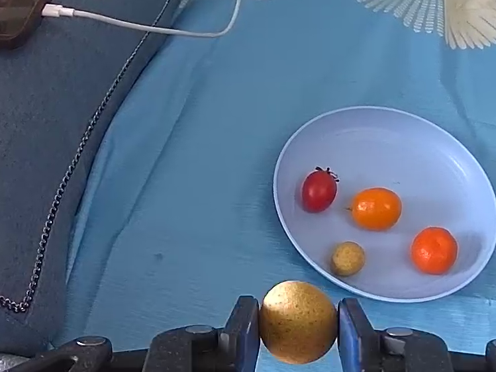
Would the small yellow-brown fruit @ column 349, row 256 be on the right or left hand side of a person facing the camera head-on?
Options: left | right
left
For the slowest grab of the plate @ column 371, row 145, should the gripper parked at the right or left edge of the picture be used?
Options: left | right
left
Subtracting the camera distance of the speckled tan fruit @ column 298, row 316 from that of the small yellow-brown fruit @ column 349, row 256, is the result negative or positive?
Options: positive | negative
positive
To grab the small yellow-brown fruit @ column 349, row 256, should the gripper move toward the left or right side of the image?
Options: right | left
right
